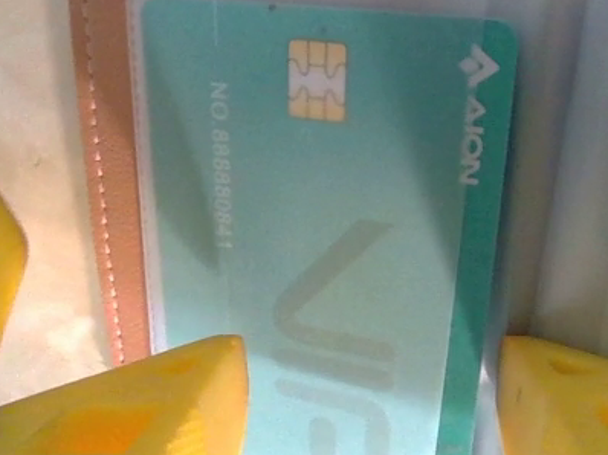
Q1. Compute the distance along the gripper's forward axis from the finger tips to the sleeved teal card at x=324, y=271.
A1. 0.6 centimetres along the approach axis.

